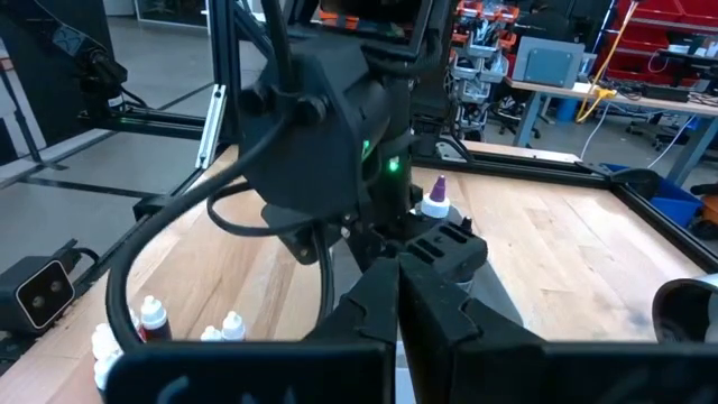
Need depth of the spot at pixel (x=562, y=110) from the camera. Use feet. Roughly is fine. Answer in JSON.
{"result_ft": 12}

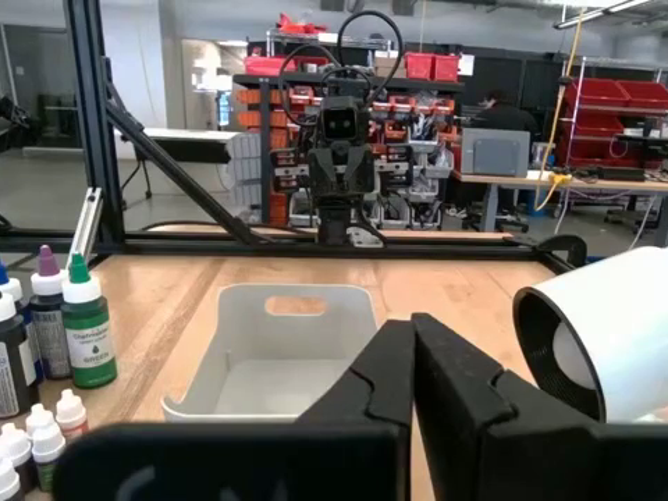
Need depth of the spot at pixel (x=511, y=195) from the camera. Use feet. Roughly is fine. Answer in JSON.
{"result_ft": 12}

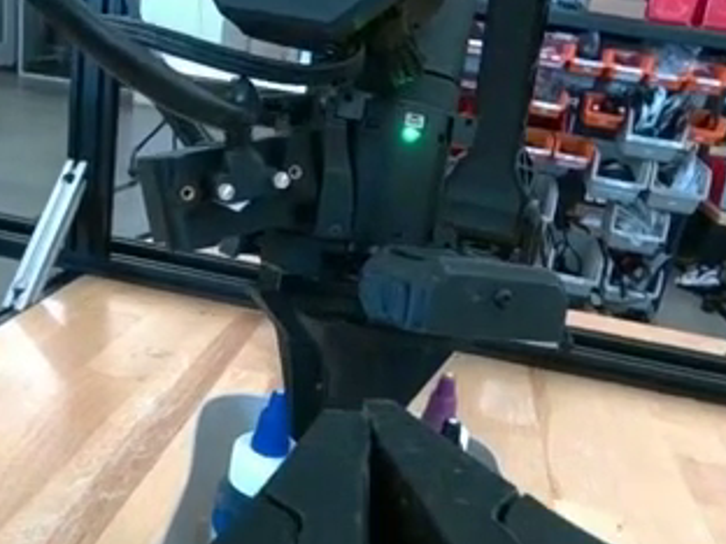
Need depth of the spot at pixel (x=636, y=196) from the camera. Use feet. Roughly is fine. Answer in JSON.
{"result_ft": 7}

